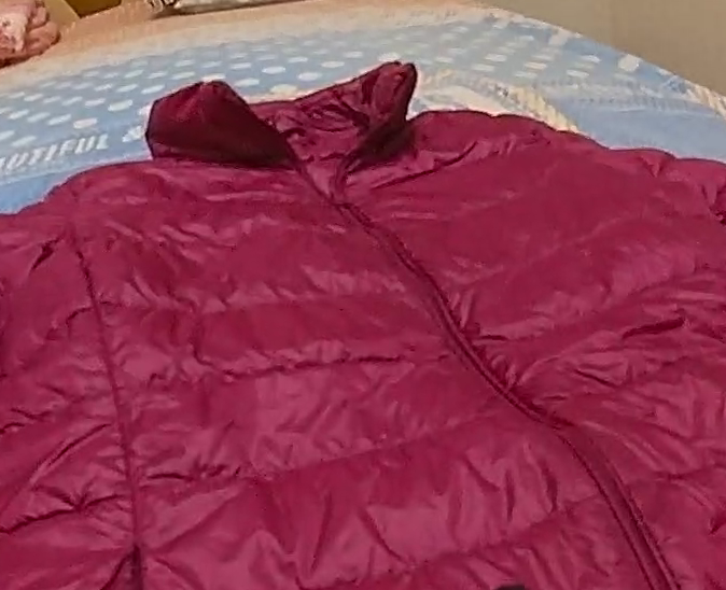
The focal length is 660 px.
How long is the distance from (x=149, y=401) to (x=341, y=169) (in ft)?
0.826

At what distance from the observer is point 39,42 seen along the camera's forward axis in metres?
1.223

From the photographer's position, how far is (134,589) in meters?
0.170

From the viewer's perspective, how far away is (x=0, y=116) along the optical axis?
0.754 metres

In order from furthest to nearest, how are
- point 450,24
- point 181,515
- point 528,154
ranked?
point 450,24 > point 528,154 > point 181,515

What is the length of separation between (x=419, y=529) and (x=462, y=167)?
0.963ft

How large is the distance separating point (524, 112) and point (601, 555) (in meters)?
0.494

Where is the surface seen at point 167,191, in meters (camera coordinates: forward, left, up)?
(0.391, 0.117, 0.066)

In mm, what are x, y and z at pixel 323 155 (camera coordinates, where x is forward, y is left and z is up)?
(469, 25, 100)

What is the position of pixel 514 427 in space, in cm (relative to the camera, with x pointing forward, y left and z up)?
(21.9, -5.3, -4.3)

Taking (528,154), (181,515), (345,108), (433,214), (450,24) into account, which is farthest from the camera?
(450,24)

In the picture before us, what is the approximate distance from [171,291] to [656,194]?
300mm

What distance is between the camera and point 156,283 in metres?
0.281

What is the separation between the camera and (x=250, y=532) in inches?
7.28

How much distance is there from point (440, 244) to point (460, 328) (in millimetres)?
66

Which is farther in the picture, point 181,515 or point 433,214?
point 433,214

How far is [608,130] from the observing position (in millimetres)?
567

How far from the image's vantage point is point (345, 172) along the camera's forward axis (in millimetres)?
436

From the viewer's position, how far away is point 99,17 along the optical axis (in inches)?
58.04

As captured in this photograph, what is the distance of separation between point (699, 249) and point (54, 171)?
1.669 ft

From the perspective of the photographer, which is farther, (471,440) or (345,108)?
(345,108)

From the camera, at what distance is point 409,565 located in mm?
178

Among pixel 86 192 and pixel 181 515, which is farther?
pixel 86 192
